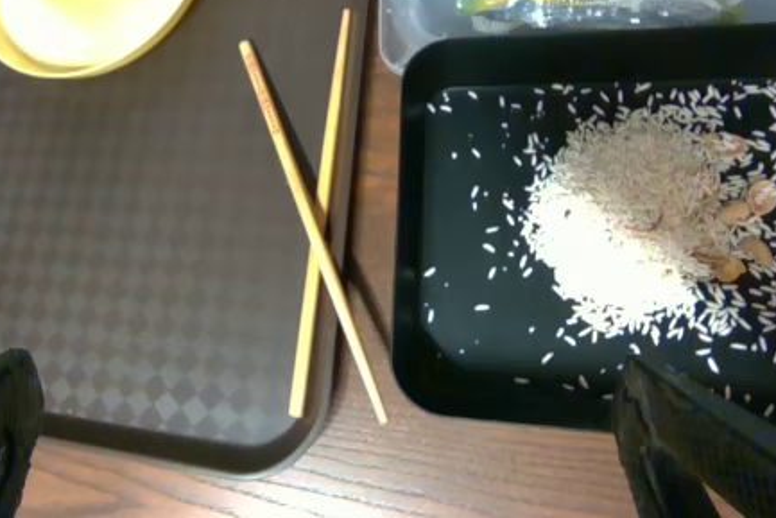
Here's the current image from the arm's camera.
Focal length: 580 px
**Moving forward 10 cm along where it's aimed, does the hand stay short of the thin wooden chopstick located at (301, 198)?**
Yes.

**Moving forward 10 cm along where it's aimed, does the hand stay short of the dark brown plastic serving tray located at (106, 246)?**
Yes.

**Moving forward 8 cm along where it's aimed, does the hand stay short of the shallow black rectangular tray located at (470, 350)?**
Yes.

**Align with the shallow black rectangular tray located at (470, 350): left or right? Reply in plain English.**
Relative to the end effector, the shallow black rectangular tray located at (470, 350) falls on the right.

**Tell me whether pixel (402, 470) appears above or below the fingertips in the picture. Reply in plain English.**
Pixel (402, 470) appears below the fingertips in the picture.

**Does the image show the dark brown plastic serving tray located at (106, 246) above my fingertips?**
Yes.

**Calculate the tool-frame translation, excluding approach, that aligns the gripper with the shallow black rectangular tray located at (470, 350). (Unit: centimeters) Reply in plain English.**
The sideways and vertical offset from the gripper's axis to the shallow black rectangular tray located at (470, 350) is 7.6 cm right and 12.6 cm down.

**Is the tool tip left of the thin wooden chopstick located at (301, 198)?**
No.

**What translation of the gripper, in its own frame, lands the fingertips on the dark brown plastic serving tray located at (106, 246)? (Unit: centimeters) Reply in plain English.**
Using the gripper's own axes, the move from the fingertips to the dark brown plastic serving tray located at (106, 246) is 13.5 cm left, 11.0 cm down and 24.4 cm forward.

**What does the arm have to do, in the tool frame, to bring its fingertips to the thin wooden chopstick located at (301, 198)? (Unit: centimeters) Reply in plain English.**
In the tool frame, the offset from the fingertips to the thin wooden chopstick located at (301, 198) is 1.1 cm left, 6.9 cm down and 22.9 cm forward.

